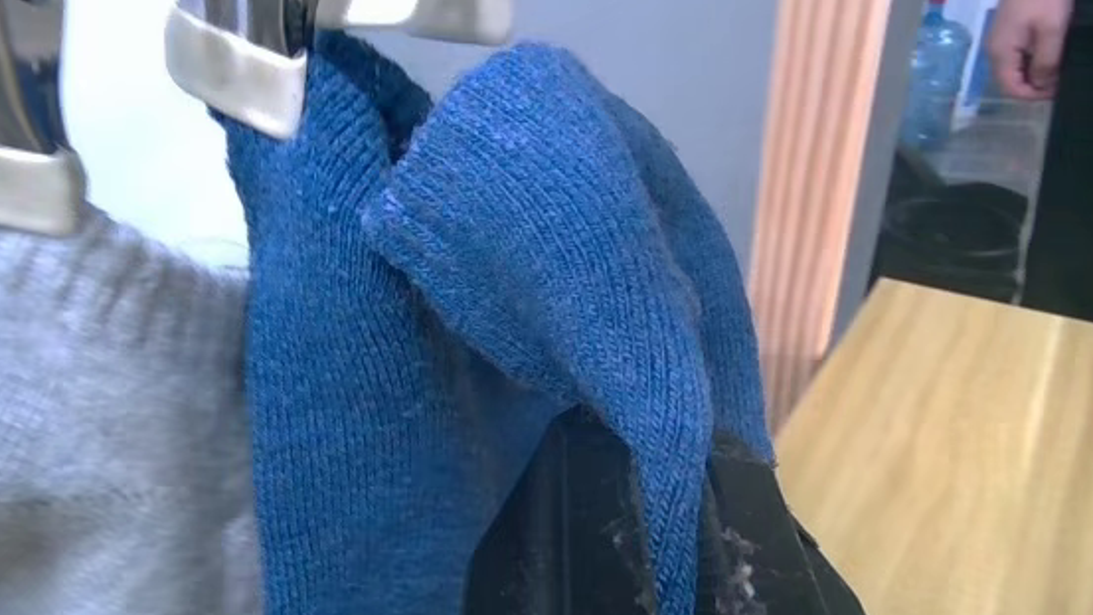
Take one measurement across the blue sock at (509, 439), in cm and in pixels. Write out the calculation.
Real size ≈ 6.2 cm
Opposite edges: (256, 459), (762, 421)
Size in the image = √((762 − 256)² + (459 − 421)²) = 507 px
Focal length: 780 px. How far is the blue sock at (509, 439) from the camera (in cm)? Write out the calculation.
Distance = focal length × real size ÷ size in the image = 780 × 6.2 ÷ 507 = 9.5 cm
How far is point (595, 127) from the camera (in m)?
0.077
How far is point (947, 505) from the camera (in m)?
0.310
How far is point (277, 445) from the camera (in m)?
0.092
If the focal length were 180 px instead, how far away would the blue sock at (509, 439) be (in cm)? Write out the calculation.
Distance = focal length × real size ÷ size in the image = 180 × 6.2 ÷ 507 = 2.2 cm
